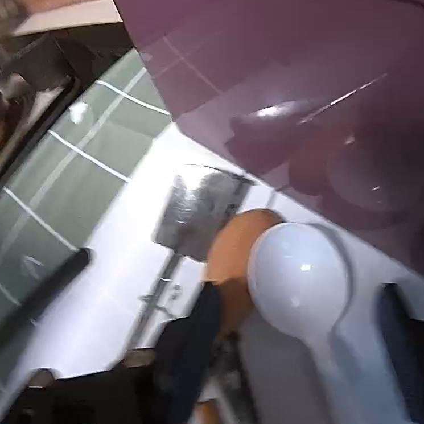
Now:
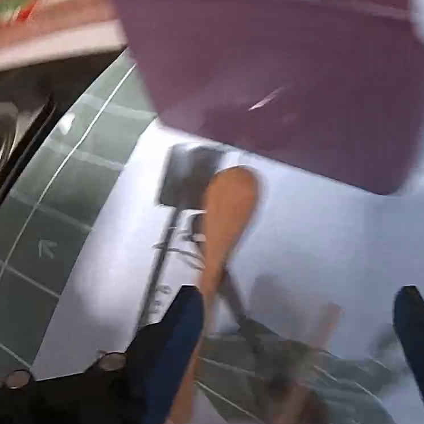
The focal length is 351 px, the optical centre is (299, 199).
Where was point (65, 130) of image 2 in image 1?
[75, 122]
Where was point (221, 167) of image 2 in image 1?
[239, 207]
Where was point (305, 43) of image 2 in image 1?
[358, 60]
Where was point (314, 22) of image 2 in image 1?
[376, 23]
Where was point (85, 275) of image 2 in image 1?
[64, 310]
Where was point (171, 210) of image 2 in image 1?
[168, 253]
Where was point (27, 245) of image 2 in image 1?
[13, 256]
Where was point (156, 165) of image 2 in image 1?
[162, 188]
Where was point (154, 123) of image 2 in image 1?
[170, 129]
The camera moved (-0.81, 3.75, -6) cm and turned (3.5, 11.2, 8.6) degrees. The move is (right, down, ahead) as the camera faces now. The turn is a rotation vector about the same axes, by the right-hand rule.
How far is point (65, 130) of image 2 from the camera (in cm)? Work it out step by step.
In image 1: (75, 122)
Lens distortion: too large to triangulate
Depth by eye ≈ 22.1 cm
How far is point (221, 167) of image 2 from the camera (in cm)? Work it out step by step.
In image 1: (239, 207)
Lens distortion: small
With the camera's turn undone = (239, 207) rotated by (-3.5, -11.2, -8.6) degrees = (168, 244)
Parallax in y = 244 - 167 = 77 px
Pixels from centre = 244 - 199 = 45 px
Depth = (focal length * move down - pixels from centre * move ahead) / parallax = (351 * 3.75 - 45 * (-6)) / 77 = (1316.25 - (-270)) / 77 = 1586.25 / 77 = 20.6 cm
